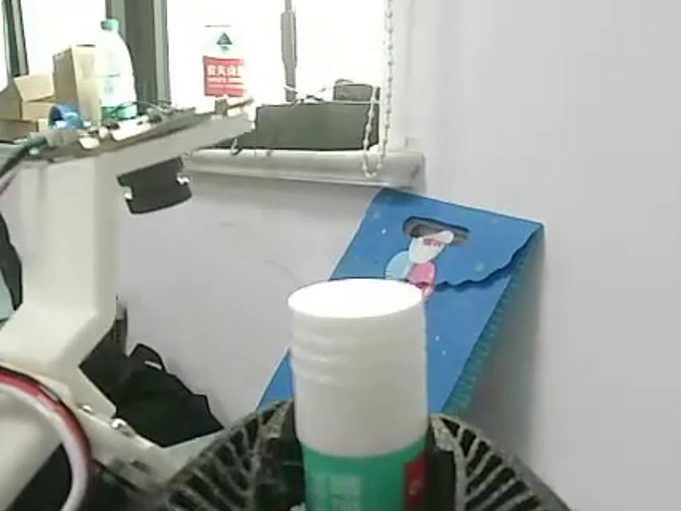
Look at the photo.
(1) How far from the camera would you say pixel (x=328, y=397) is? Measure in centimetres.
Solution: 11.5 centimetres, roughly.
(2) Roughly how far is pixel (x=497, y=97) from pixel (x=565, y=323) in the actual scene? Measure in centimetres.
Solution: The distance is about 18.5 centimetres.
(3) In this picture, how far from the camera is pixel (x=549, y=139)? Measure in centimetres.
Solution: It's about 52.3 centimetres away.
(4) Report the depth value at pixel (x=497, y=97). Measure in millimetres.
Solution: The camera is 560 millimetres from pixel (x=497, y=97).
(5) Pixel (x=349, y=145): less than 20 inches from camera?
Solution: Nope
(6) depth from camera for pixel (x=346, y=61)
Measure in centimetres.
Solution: 83.9 centimetres or so.
